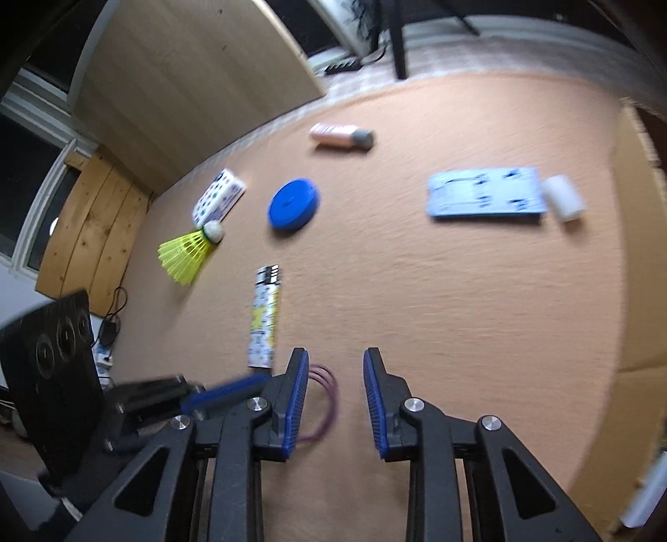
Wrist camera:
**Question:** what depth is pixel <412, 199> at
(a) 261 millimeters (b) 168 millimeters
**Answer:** b

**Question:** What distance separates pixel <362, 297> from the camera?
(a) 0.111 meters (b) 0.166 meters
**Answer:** b

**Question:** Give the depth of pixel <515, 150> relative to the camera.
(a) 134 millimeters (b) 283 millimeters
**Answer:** a

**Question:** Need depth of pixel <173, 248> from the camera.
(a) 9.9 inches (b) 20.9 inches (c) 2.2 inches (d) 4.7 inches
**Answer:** a

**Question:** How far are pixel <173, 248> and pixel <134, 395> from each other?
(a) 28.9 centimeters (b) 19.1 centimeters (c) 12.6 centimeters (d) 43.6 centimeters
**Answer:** b

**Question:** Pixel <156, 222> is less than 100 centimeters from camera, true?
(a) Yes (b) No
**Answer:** a

